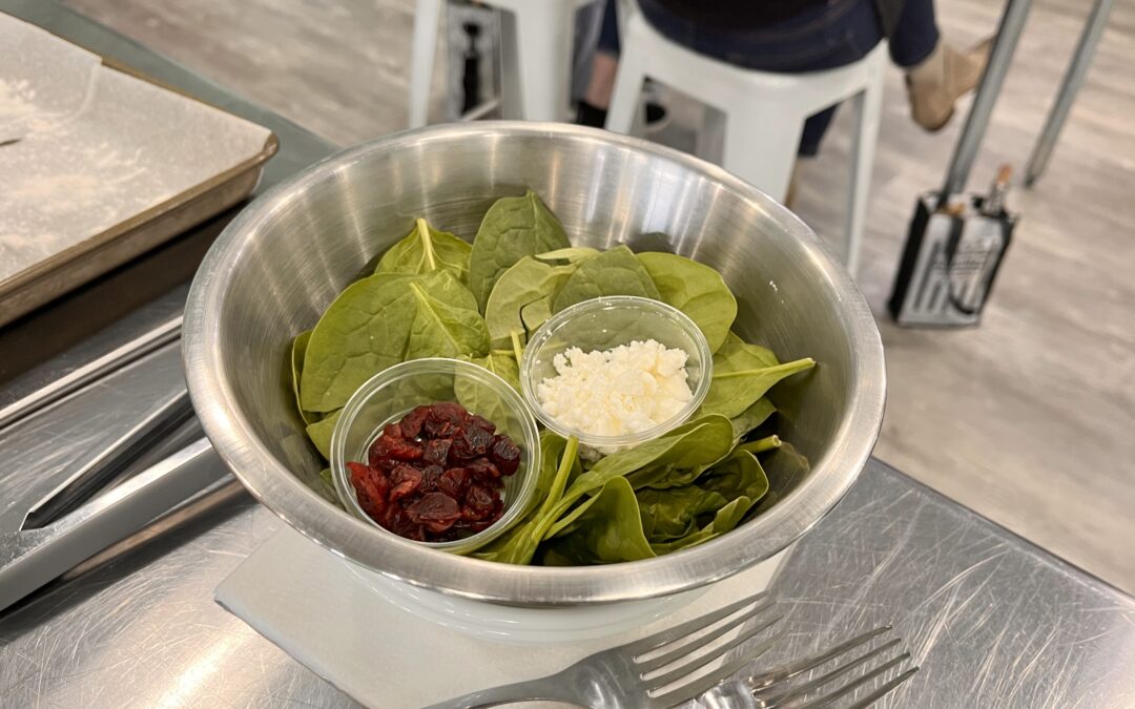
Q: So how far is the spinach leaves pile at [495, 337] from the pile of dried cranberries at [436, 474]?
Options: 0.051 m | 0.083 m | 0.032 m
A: 0.083 m
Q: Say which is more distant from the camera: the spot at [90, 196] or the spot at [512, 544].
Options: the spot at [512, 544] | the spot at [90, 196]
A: the spot at [90, 196]
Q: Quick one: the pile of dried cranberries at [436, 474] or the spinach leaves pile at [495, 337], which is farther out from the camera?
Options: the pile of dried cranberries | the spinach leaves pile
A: the spinach leaves pile
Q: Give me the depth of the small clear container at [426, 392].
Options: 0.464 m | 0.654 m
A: 0.464 m
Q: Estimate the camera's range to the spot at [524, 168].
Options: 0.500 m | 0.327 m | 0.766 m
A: 0.500 m
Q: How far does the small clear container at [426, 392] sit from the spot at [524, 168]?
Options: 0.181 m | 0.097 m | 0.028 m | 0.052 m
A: 0.097 m
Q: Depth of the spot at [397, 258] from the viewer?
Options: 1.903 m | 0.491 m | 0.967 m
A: 0.491 m
